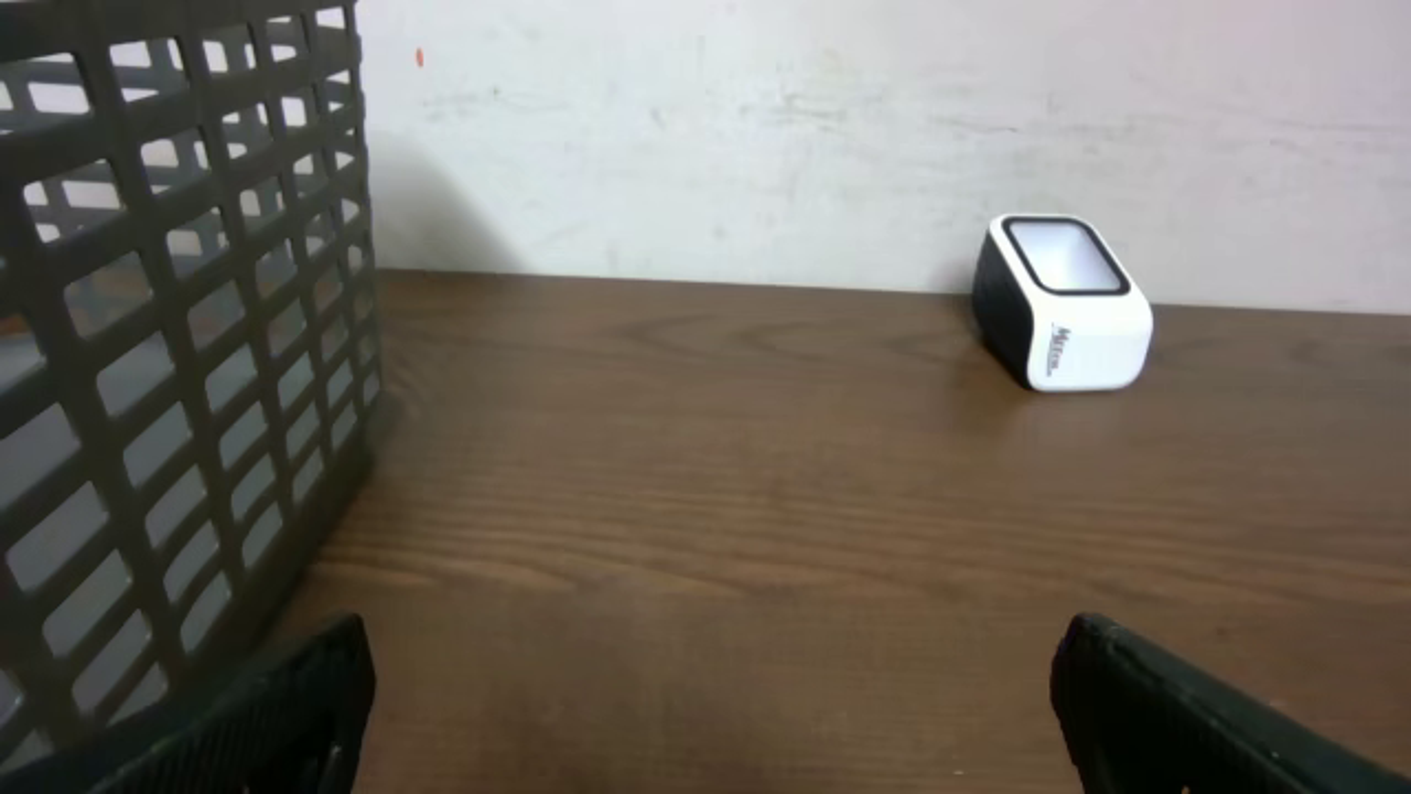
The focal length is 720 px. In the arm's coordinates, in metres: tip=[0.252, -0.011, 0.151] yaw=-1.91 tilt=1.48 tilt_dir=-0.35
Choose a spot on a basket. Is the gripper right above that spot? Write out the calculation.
Basket: at (188, 318)
Where the gripper would land: below the picture
Gap right in the picture ≈ -0.147 m
Gap up in the picture ≈ 0.121 m
Picture right, in the arm's axes = (cos(yaw), sin(yaw)) = (cos(-1.91), sin(-1.91)) = (-0.333, -0.943)
Picture up, in the arm's axes = (-sin(yaw), cos(yaw)) = (0.943, -0.333)
Move = gap right × picture right + gap up × picture up = -0.147 × (-0.333, -0.943) + 0.121 × (0.943, -0.333) = (0.163, 0.098) m
Target = tip + move = (0.252, -0.011) + (0.163, 0.098) = (0.415, 0.087) m
Length of the move = √(0.163² + 0.098²) = 0.190 m
Lined up (within 0.02 m)? 0.190 ≥ 0.02, so no
